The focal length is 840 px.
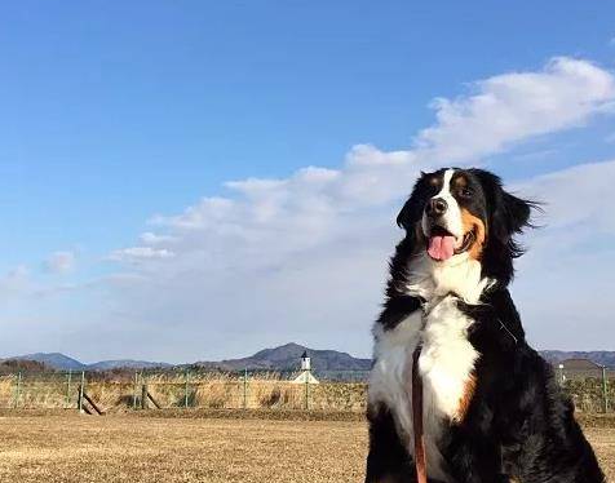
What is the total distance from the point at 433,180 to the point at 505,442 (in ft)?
4.72

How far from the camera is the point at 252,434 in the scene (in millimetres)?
20974

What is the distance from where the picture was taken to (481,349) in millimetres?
4165

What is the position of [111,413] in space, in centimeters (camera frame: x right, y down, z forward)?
(-823, 726, 3510)

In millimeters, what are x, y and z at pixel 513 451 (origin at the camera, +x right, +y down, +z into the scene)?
(972, 991, 4034)

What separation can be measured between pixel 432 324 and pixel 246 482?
6.47 meters

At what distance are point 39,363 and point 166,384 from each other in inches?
1116

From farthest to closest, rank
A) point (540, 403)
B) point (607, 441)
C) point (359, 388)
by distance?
point (359, 388) → point (607, 441) → point (540, 403)

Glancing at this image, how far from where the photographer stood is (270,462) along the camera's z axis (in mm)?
12954

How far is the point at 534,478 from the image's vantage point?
13.5 ft

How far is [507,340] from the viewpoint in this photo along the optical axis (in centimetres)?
421

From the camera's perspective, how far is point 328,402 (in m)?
35.1

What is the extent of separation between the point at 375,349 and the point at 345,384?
32.3m

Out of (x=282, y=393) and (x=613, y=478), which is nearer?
(x=613, y=478)

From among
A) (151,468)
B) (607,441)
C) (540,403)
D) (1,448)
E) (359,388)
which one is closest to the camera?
(540,403)

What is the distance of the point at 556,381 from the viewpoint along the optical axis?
4.44m

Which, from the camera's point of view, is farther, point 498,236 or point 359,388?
point 359,388

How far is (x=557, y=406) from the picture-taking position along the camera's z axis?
434 centimetres

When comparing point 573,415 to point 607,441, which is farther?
point 607,441

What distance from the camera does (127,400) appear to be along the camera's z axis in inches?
1490

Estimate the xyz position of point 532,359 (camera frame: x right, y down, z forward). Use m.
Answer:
(1.14, 0.60, 4.31)

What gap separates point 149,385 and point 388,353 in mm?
35742

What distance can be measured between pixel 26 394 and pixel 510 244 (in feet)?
125
